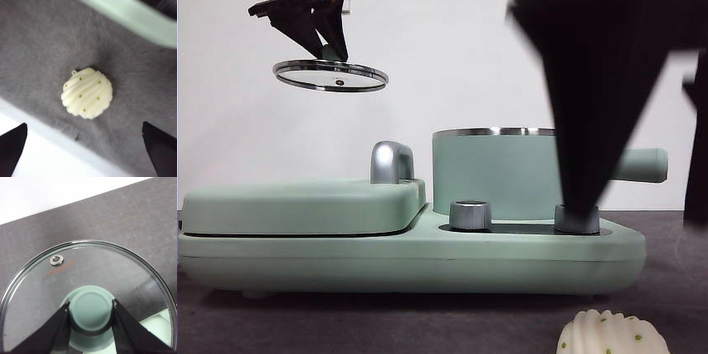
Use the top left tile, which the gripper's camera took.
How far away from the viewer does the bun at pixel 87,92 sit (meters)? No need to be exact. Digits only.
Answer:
0.17
